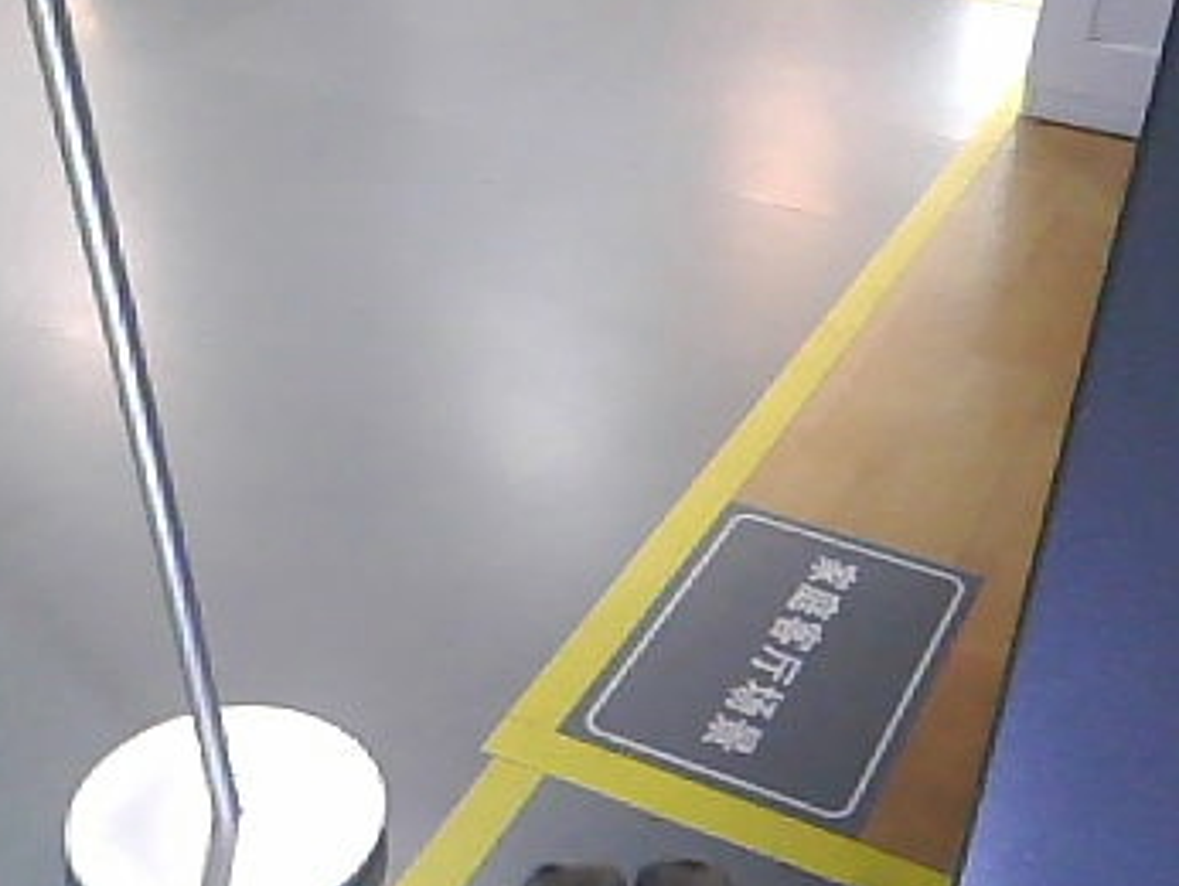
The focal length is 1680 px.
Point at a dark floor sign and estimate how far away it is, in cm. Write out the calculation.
Pixel: (768, 679)
Opposite edges: (653, 614), (911, 703)
Span in pixels = sqrt((911 - 653)**2 + (703 - 614)**2) = 273 px
Real span ~ 29.3 cm
Depth = focal length * real span / span in pixels = 1680 * 29.3 / 273 = 180.3 cm
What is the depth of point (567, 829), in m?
1.563
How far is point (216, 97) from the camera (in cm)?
296.4
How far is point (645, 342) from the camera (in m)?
2.317
